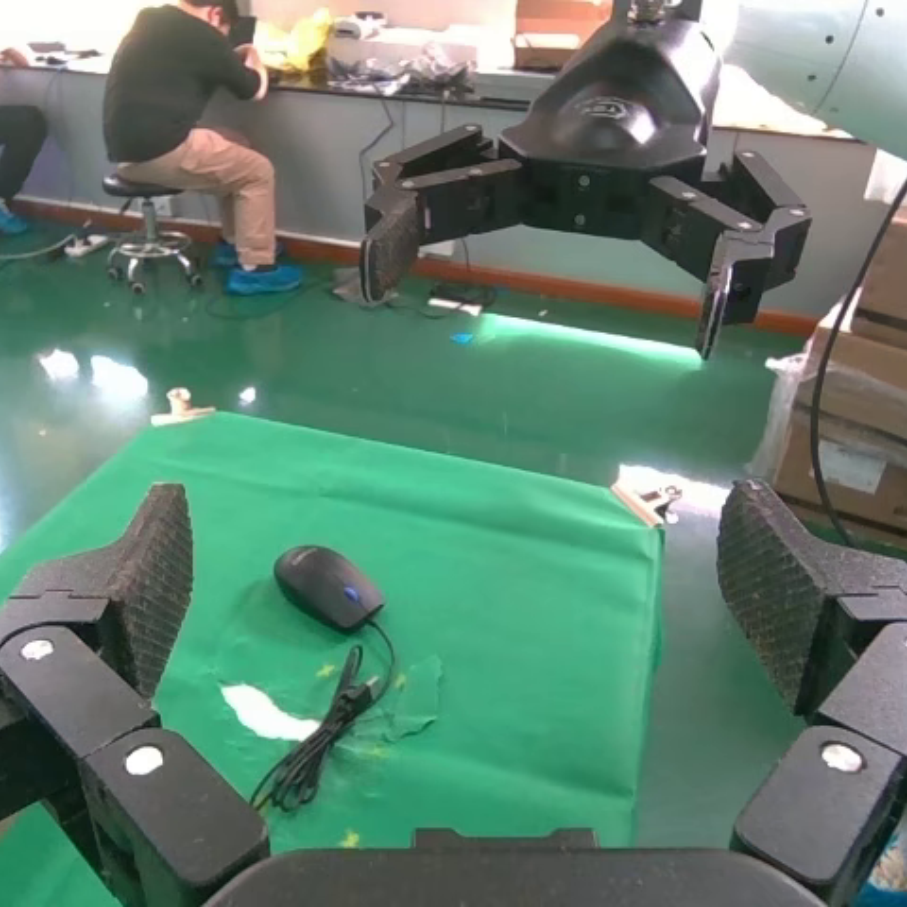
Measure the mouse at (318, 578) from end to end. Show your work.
Physical size: about 8.9 cm
Opposite edges: (289, 549), (364, 624)
Apparent size = sqrt((364 - 289)^2 + (624 - 549)^2) = 106 px
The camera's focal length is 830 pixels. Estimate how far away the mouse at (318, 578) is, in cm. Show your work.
Distance = focal length * physical size / apparent size = 830 * 8.9 / 106 = 69.7 cm
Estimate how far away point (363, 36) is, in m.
3.378
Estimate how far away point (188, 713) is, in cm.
62.2
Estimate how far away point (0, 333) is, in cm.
306.0
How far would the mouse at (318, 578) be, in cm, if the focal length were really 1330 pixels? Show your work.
Distance = focal length * physical size / apparent size = 1330 * 8.9 / 106 = 111.7 cm
